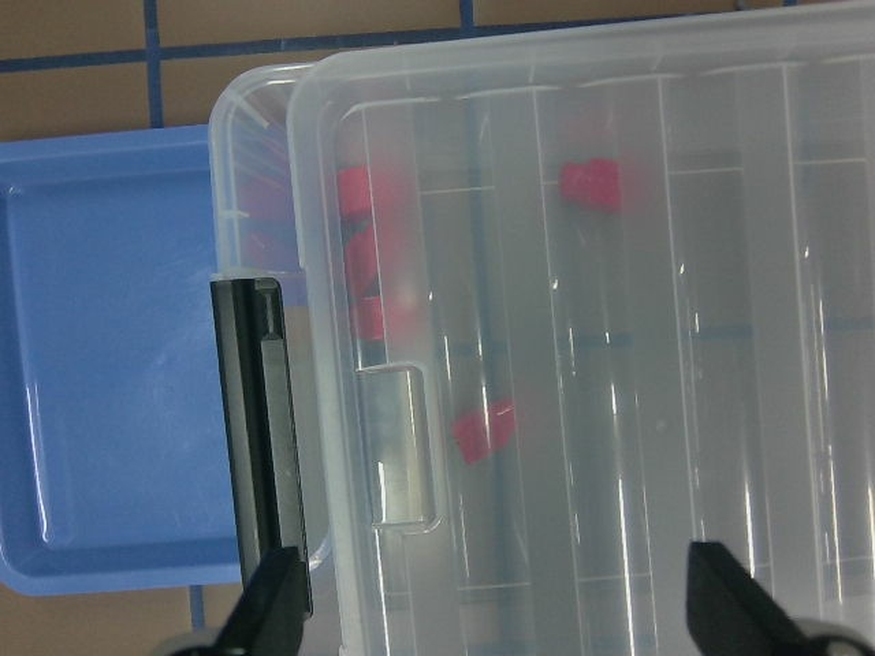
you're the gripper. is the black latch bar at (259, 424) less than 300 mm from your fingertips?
yes

